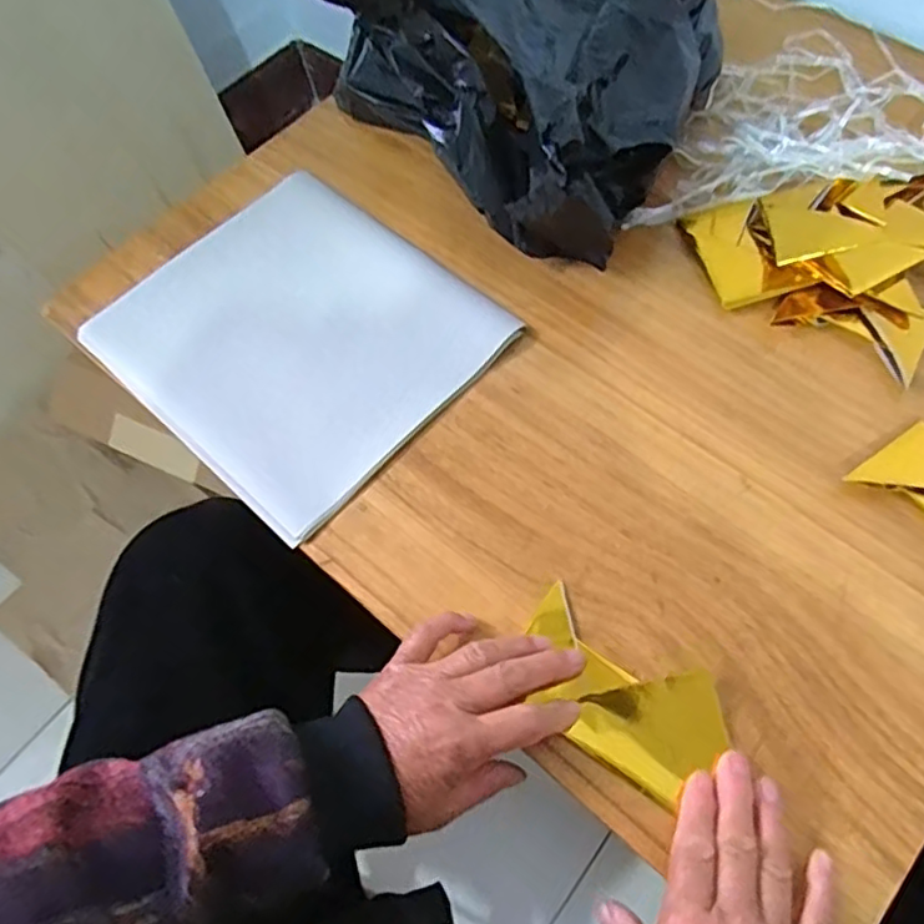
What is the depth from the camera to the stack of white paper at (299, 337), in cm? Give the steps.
Opposite edges: (399, 235), (188, 449)
Real size across the view ≈ 21.8 cm
Size in the image = √((399 − 188)² + (449 − 235)²) = 301 px
Focal length ≈ 730 px
Depth = focal length × real size ÷ size in the image = 730 × 21.8 ÷ 301 = 52.9 cm
